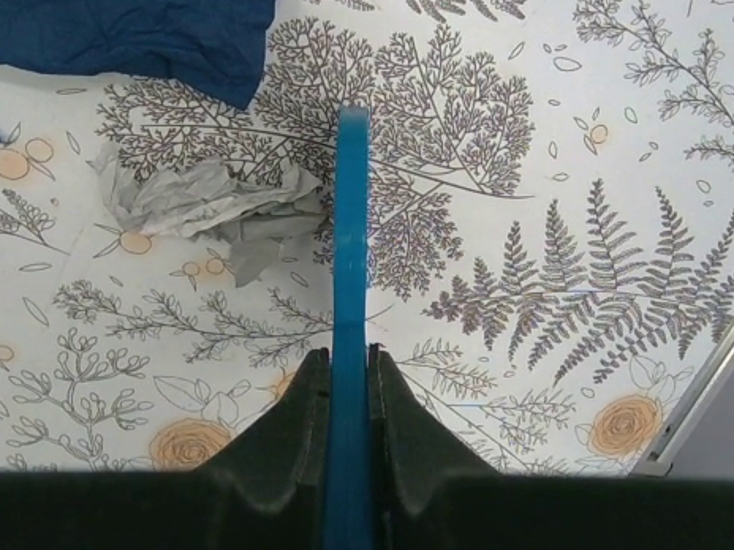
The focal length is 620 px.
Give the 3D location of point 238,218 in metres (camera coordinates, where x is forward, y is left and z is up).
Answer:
(0.220, 0.046, 0.020)

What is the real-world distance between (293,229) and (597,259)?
0.441 feet

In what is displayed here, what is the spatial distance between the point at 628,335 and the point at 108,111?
0.243 m

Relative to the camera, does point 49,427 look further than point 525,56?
Yes

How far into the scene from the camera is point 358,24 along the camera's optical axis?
20.9 centimetres

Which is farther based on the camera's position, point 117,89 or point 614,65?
point 614,65

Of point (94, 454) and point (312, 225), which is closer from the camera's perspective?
point (312, 225)

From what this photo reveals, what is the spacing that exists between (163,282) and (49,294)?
0.137ft

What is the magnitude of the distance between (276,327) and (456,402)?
0.313 feet

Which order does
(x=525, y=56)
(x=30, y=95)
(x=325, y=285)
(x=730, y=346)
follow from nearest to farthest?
(x=30, y=95) < (x=525, y=56) < (x=325, y=285) < (x=730, y=346)

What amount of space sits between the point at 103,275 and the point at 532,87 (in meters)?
0.174

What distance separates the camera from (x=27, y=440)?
255mm

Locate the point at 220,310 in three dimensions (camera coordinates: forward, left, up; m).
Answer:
(0.246, 0.058, -0.014)

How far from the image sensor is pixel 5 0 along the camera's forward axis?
0.559 ft

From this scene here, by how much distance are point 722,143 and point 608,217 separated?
5.5cm

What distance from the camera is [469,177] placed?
242 mm

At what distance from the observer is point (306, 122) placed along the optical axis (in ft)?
0.720

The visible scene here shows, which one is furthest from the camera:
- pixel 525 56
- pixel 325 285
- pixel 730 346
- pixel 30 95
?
pixel 730 346

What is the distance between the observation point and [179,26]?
18.3 centimetres

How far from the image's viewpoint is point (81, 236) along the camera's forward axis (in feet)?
0.728

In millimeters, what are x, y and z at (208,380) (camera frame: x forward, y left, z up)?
(259, 67, -44)

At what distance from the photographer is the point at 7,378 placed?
24.1cm

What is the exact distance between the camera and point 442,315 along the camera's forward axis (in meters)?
0.269
